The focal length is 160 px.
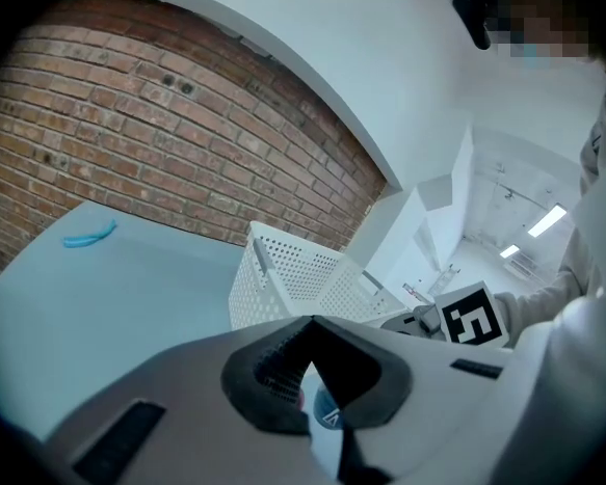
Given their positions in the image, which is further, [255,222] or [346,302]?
[346,302]

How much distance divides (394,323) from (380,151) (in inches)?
27.49

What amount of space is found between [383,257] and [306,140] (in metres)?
0.813

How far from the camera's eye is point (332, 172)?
2.283ft

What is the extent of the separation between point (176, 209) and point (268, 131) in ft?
1.387

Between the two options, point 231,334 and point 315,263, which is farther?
point 315,263

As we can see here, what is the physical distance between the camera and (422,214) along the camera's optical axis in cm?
98.3

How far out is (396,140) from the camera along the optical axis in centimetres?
60.4

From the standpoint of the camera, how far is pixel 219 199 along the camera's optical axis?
0.525 metres

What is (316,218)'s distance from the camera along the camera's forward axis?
0.786 meters

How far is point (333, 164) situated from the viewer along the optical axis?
0.676 m

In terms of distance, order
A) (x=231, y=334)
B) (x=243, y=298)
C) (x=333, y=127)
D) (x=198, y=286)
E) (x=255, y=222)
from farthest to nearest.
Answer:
1. (x=333, y=127)
2. (x=198, y=286)
3. (x=255, y=222)
4. (x=243, y=298)
5. (x=231, y=334)

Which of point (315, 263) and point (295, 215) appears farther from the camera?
point (295, 215)

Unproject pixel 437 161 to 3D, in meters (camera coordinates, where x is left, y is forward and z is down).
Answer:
(-0.765, 0.665, -0.468)

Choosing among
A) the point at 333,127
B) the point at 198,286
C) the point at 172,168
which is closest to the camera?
the point at 198,286

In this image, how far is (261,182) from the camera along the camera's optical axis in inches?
22.39

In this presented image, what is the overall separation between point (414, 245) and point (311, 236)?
71.09 inches

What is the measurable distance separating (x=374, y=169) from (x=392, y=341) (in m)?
0.959

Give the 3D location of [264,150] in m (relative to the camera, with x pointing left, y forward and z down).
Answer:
(0.142, 0.514, -0.334)

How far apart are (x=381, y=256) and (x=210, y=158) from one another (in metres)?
1.017

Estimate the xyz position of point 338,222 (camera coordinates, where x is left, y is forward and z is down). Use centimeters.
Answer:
(-20.1, 87.8, -11.3)

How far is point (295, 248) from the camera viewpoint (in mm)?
399

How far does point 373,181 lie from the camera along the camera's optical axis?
855 mm
